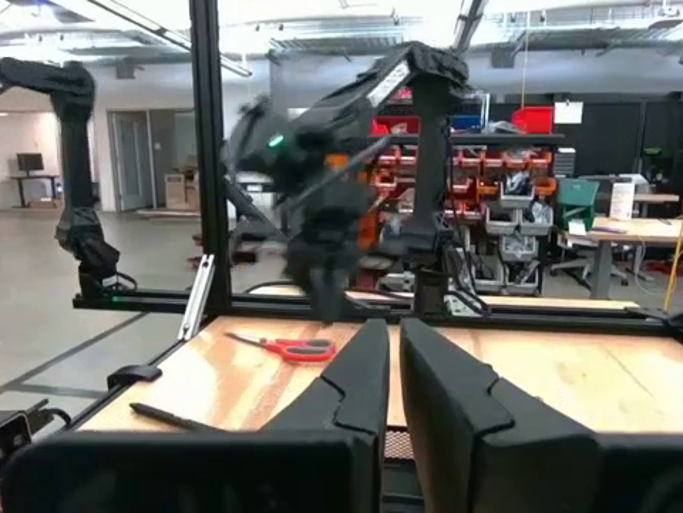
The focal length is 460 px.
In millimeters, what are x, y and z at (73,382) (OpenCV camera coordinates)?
(-1285, 603, 2203)

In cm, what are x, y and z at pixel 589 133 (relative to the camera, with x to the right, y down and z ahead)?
(209.1, -103.7, 384.3)

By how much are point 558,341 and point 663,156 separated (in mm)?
4083

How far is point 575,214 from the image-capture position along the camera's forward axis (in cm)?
223.1

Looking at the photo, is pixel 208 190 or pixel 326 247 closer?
pixel 326 247

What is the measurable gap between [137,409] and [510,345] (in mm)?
488

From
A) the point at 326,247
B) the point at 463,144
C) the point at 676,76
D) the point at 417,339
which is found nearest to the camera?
the point at 417,339

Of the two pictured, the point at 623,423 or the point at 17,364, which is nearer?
the point at 623,423

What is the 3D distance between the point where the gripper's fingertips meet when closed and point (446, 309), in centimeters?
65.2

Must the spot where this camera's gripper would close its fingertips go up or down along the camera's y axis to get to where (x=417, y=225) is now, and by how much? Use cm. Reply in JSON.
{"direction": "up", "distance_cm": 6.5}

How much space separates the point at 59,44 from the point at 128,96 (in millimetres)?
809

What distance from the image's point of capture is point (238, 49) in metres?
4.501

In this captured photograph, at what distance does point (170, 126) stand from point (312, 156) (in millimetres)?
4679

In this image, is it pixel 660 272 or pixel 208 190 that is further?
pixel 660 272

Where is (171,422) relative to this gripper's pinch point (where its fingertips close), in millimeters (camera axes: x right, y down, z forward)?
(-185, 150, 360)

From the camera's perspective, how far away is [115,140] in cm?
467.0

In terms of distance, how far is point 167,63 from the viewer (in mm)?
4597

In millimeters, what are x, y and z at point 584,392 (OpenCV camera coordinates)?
(278, 156, 522)

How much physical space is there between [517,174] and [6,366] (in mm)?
2702

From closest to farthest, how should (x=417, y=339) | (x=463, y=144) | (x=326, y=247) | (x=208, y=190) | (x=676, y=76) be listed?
(x=417, y=339) < (x=326, y=247) < (x=208, y=190) < (x=463, y=144) < (x=676, y=76)

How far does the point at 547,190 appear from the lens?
2.146 m

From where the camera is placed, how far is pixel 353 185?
17.84 inches

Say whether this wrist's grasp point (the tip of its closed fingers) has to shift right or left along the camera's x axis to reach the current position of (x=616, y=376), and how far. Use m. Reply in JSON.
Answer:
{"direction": "right", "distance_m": 0.327}

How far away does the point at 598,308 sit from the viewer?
760 mm

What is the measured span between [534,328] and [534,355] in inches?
3.77

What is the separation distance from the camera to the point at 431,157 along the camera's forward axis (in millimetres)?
698

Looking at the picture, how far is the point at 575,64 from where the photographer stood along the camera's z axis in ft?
13.939
